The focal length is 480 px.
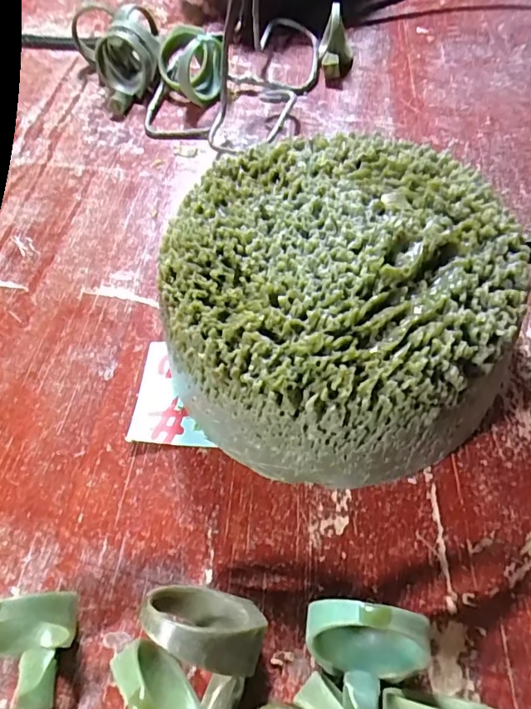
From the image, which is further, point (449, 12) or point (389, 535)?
point (449, 12)

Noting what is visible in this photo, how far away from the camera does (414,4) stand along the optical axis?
274 millimetres

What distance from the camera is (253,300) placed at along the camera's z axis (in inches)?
4.85

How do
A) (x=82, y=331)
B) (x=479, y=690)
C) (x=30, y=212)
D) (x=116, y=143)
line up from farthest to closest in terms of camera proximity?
1. (x=116, y=143)
2. (x=30, y=212)
3. (x=82, y=331)
4. (x=479, y=690)

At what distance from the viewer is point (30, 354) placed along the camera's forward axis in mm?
172

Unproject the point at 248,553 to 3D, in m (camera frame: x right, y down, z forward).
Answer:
(-0.005, 0.055, 0.133)

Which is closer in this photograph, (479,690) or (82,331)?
(479,690)

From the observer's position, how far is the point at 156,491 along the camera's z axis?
144mm

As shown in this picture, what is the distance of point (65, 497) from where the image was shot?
14.4 cm

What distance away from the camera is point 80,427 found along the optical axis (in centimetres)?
15.6

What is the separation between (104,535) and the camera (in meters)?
0.138

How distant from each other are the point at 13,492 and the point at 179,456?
0.167 feet

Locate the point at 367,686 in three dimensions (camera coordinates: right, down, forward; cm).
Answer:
(2.3, 7.4, 10.7)

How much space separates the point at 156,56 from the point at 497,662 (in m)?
0.277

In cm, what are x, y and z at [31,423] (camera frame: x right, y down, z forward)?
(-7.7, 2.3, 15.8)

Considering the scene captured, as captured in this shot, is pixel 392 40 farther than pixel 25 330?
Yes

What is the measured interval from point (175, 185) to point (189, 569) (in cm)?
15.6

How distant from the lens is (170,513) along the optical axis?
0.140m

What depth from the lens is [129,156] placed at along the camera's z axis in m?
0.223

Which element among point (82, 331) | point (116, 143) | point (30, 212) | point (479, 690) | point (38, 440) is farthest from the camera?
point (116, 143)

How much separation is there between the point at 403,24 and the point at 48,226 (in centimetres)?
22.0

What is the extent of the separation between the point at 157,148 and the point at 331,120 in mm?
83

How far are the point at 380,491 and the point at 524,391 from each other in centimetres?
5.7
